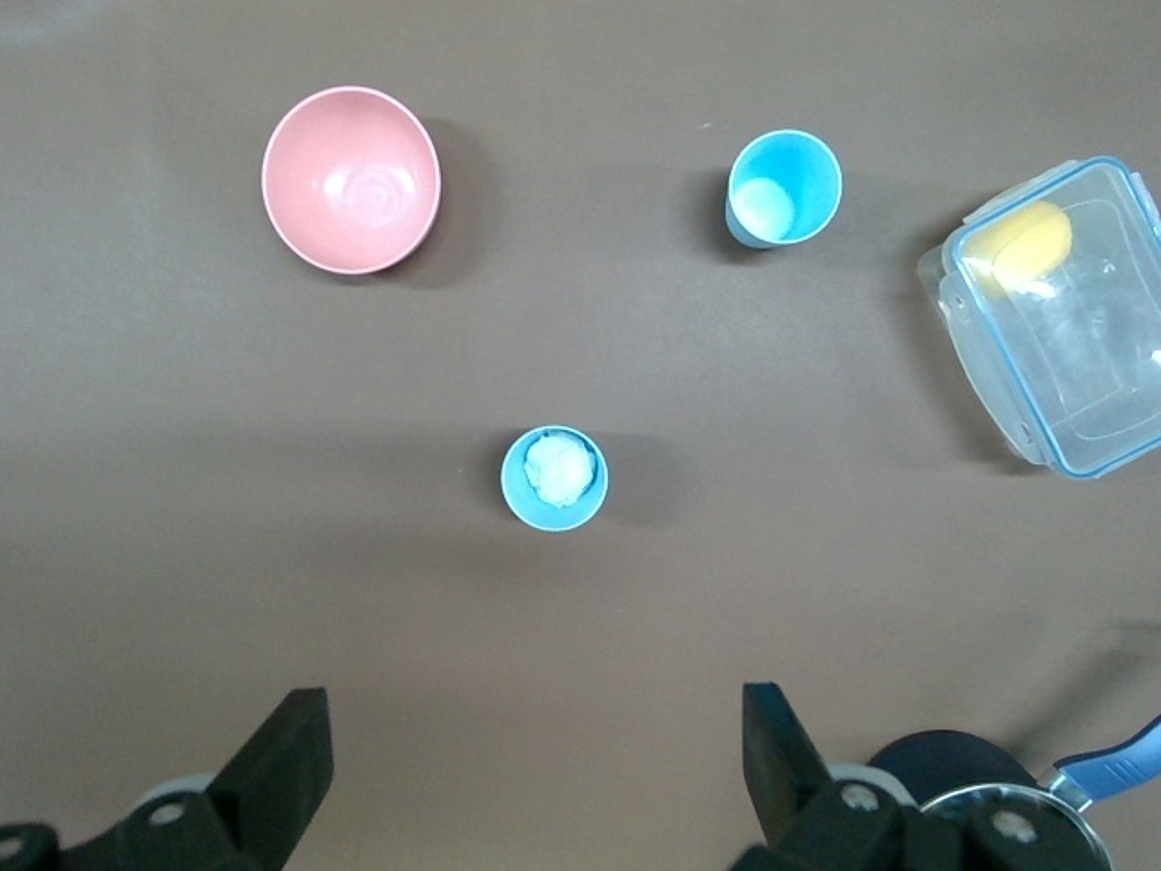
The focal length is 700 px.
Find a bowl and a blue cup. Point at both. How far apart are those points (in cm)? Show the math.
Bowl: at (349, 164), depth ≈ 55.1 cm
Blue cup: at (784, 195), depth ≈ 54.8 cm
Offset in the image plane ≈ 34.4 cm
Depth offset = 55.1 - 54.8 = 0.3 cm
Straight-line distance = √(offset in the image plane² + depth offset²) = √(34.4² + 0.3²) = 34.4 cm
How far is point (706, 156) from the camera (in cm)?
55.3
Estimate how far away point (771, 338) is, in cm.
56.5
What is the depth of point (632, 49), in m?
0.546
